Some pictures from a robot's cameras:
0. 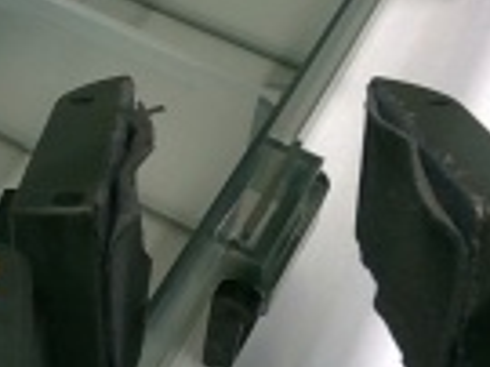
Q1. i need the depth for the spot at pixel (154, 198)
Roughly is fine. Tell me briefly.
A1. The spot at pixel (154, 198) sits 14cm from the camera.

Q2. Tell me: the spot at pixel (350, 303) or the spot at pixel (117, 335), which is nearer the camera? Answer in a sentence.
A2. Of the two, the spot at pixel (350, 303) and the spot at pixel (117, 335), the one nearest the camera is the spot at pixel (117, 335).

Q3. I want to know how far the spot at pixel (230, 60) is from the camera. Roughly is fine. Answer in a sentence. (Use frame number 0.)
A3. The spot at pixel (230, 60) appears at a camera distance of 17cm.

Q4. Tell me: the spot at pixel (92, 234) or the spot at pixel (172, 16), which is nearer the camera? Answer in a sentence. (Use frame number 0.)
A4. Between the spot at pixel (92, 234) and the spot at pixel (172, 16), the one closer to the camera is the spot at pixel (92, 234).

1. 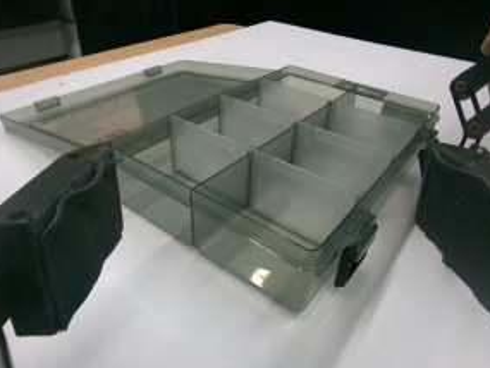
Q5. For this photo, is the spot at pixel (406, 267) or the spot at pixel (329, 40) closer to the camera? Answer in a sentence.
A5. For the spot at pixel (406, 267) versus the spot at pixel (329, 40), closer to the camera is the spot at pixel (406, 267).

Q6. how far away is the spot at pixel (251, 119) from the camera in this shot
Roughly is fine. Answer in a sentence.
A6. In camera coordinates, the spot at pixel (251, 119) has a depth of 26cm.

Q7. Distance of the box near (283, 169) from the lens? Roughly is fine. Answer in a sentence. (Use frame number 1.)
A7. As far as I can tell, the box near (283, 169) is 20cm from the camera.

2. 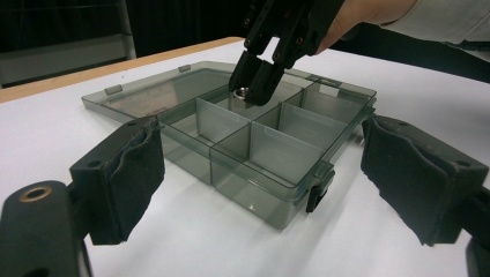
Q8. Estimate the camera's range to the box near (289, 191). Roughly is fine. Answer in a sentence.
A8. The distance between the lens and the box near (289, 191) is 14cm.

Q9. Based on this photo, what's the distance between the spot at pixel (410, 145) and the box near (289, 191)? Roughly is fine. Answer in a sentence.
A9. The actual distance between the spot at pixel (410, 145) and the box near (289, 191) is close to 8cm.

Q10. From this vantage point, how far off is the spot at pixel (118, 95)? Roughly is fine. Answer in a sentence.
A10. The range from the camera to the spot at pixel (118, 95) is 32cm.

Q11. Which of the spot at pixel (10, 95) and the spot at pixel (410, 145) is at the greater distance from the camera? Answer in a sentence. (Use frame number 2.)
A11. Comparing the spot at pixel (10, 95) with the spot at pixel (410, 145), the object at greater depth is the spot at pixel (10, 95).

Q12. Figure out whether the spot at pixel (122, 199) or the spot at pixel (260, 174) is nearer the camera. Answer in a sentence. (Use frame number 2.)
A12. Of the spot at pixel (260, 174) and the spot at pixel (122, 199), the camera is closer to the spot at pixel (122, 199).

